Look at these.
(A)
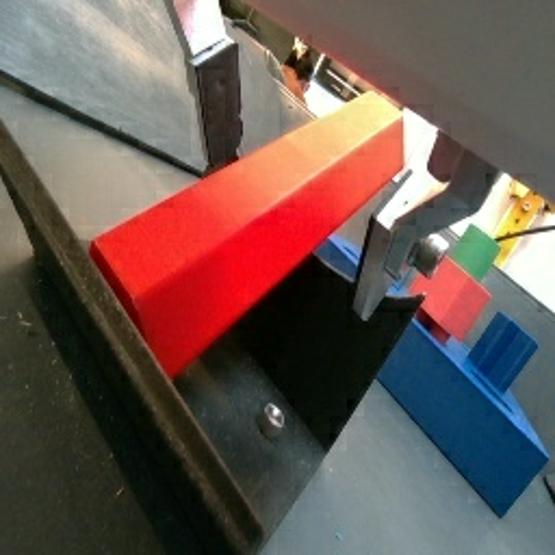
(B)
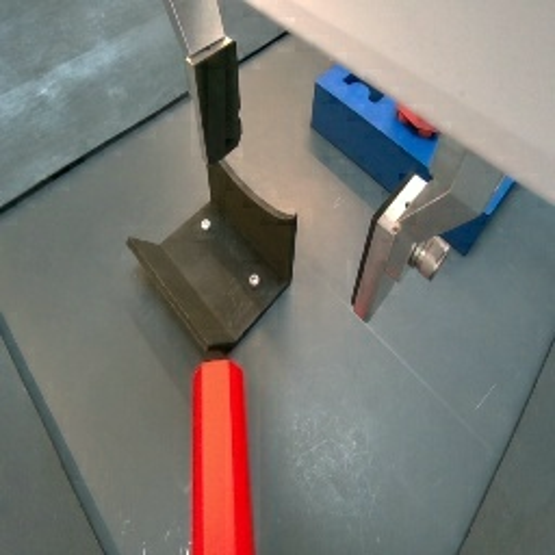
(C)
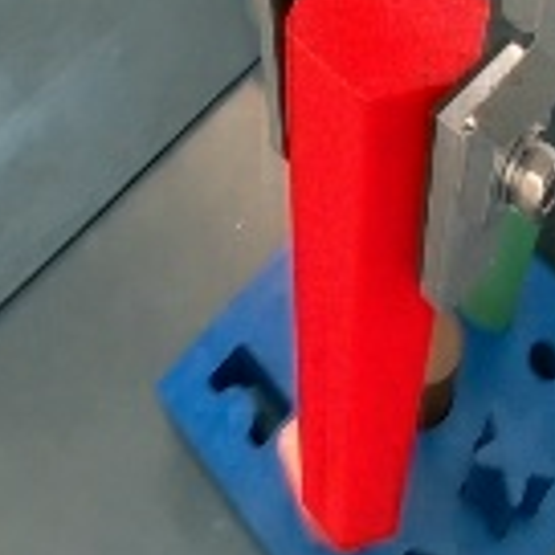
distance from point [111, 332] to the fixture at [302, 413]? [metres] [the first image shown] 0.104 m.
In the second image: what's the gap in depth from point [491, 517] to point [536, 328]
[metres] 0.084 m.
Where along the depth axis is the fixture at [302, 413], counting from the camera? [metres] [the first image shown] 0.159 m.
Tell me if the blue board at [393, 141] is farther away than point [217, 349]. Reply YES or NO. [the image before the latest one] YES.
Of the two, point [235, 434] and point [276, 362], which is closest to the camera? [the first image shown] Point [235, 434].
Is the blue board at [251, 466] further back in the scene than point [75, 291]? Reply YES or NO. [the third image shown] NO.
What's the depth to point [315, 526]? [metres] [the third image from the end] 0.128 m.
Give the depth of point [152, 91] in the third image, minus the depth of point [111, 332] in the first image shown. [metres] 0.472 m.
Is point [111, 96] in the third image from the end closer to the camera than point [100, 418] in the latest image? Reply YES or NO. YES.
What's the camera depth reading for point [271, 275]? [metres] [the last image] 0.437 m.
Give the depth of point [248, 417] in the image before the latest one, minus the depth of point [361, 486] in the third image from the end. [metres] 0.117 m.
